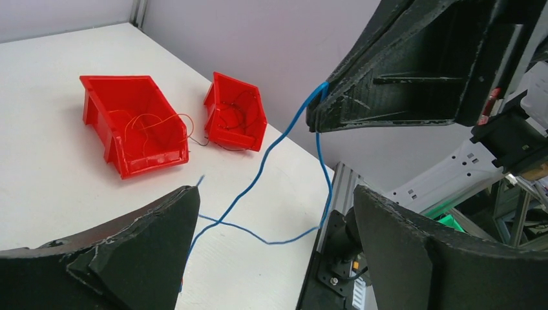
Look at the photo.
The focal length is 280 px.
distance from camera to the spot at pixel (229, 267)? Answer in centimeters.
45.2 cm

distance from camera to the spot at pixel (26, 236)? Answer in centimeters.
34.2 cm

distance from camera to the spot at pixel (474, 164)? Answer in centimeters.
42.1 cm

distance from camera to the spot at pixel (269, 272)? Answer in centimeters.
48.5 cm

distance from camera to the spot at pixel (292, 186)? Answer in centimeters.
66.0 cm

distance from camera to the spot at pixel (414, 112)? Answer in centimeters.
15.7 cm

